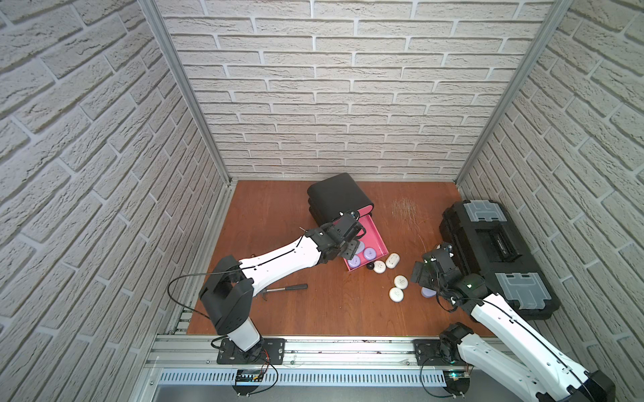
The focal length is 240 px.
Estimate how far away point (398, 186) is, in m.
1.215
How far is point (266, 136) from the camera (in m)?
1.083
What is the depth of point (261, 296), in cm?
86.1
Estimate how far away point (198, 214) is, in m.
1.014
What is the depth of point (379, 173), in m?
1.252
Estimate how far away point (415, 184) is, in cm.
122.9
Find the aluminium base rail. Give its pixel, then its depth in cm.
(359, 362), 74.5 cm
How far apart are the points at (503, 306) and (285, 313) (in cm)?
63.1
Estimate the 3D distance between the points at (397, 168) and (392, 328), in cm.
73.4
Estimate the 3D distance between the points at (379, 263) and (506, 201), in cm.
54.1
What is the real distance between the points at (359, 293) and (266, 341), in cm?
34.3
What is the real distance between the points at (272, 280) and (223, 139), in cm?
82.3
